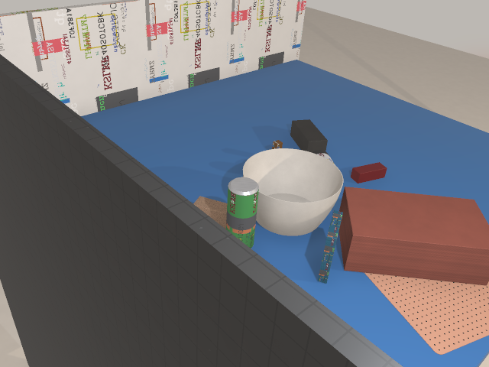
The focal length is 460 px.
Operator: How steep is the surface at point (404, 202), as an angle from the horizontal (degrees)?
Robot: 0
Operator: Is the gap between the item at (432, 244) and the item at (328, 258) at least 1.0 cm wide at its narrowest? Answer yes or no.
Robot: yes
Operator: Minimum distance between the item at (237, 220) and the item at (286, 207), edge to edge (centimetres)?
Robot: 1.5
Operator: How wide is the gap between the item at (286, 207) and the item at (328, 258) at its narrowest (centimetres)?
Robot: 3.3
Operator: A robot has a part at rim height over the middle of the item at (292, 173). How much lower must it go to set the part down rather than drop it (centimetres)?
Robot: 9.7
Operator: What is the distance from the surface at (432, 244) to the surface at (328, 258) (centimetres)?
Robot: 17.6
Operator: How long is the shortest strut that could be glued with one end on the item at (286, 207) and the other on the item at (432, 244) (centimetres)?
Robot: 0.7
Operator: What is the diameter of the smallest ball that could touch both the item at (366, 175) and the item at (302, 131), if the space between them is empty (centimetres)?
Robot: 10.7
